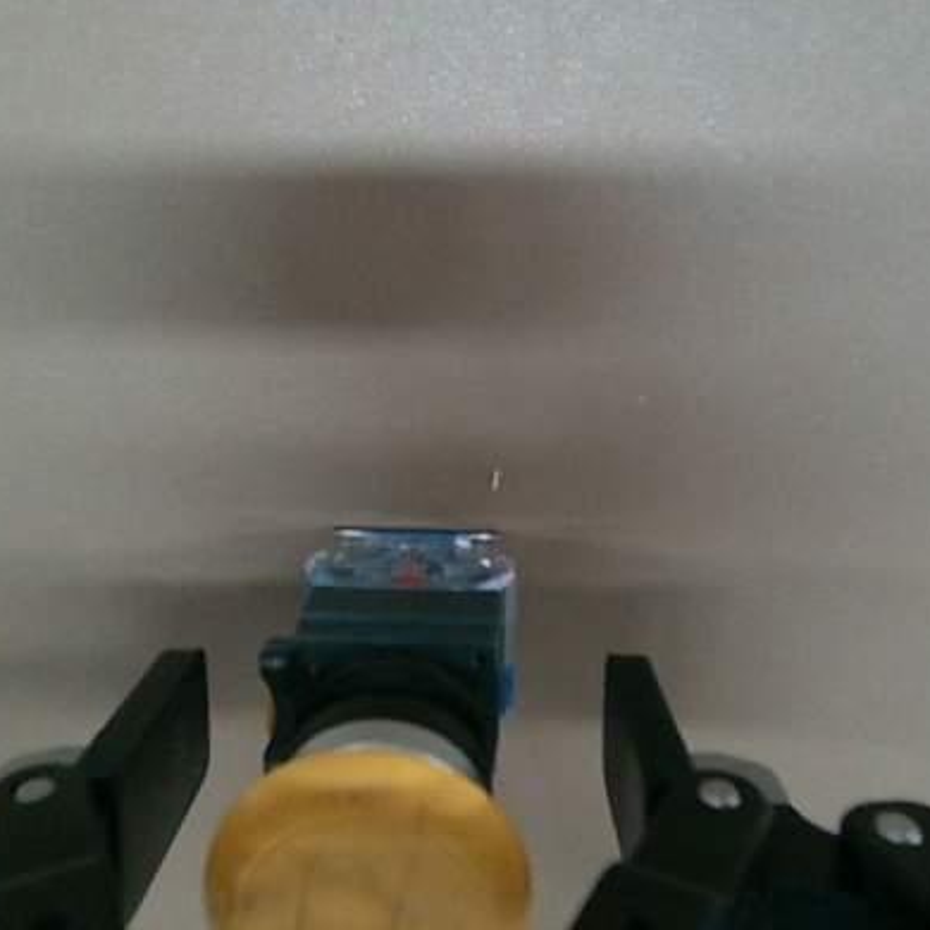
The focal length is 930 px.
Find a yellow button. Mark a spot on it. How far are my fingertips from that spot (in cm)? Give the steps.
Where the fingertips would meet: at (412, 697), depth ~ 16.4 cm
Yellow button: at (370, 864), depth ~ 10.1 cm
Forward = object depth - fingertip depth = 10.1 - 16.4 = -6.3 cm
Right of the fingertips ~ -0.1 cm
Down from the fingertips ~ -0.4 cm
Total distance = sqrt(forward**2 + right**2 + down**2) = sqrt((-6.3)**2 + (-0.1)**2 + (-0.4)**2) = 6.3 cm
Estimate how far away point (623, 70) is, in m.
0.16
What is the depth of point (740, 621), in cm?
18.0
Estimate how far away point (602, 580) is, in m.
0.18
